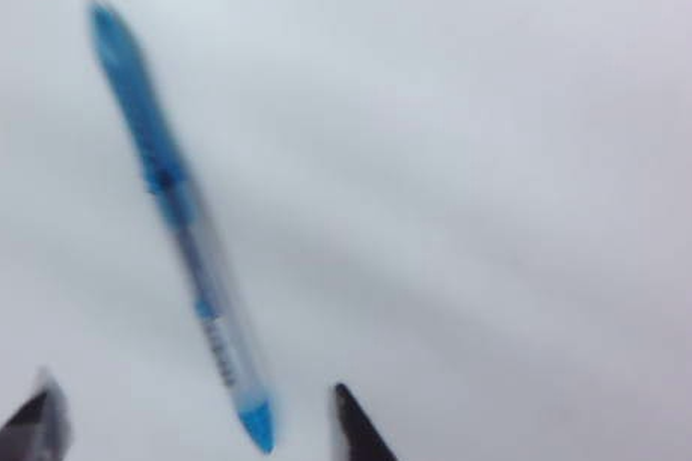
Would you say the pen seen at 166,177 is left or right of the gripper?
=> Left
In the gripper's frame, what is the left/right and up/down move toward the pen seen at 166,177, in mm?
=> Left by 19 millimeters, down by 28 millimeters
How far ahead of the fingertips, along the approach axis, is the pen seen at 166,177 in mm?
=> 92 millimeters
